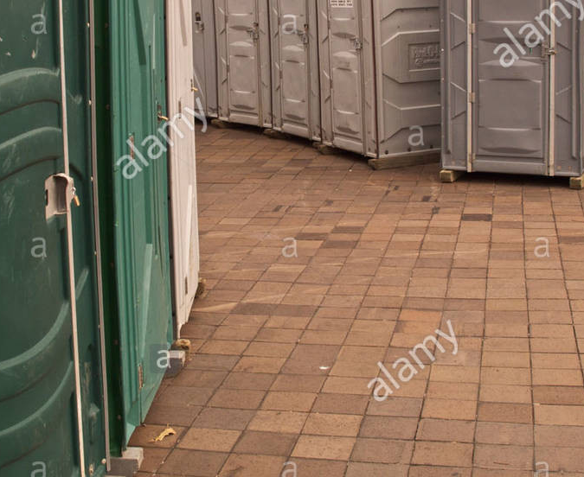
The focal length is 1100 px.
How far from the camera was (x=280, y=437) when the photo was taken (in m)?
4.76

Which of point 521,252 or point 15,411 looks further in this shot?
point 521,252

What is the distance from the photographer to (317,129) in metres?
11.6

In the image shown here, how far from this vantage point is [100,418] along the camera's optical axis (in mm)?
4170

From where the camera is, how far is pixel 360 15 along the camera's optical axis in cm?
1024

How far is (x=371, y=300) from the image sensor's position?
21.9 ft

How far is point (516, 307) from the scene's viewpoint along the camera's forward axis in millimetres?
6464

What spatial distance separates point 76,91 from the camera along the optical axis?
376 centimetres

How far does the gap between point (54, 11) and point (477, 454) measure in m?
2.46

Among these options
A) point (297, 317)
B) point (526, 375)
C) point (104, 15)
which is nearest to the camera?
point (104, 15)

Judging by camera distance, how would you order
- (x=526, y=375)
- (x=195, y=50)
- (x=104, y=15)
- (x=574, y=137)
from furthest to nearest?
(x=195, y=50), (x=574, y=137), (x=526, y=375), (x=104, y=15)

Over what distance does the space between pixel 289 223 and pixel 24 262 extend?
5.43 meters

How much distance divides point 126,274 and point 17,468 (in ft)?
3.84

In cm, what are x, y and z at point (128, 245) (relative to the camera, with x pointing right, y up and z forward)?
(-66, -3, 444)

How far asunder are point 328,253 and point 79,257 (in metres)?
4.03

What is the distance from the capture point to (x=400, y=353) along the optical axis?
572 centimetres

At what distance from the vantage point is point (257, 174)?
35.1 ft

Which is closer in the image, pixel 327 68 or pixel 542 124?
pixel 542 124

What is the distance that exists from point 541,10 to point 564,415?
16.3ft

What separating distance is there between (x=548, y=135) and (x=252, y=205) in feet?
8.50

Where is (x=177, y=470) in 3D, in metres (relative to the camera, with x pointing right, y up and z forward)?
(-0.46, -0.93, 4.45)

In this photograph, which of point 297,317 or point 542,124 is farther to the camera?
point 542,124

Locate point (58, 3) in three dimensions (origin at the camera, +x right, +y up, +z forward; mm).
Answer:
(-743, 749, 3447)
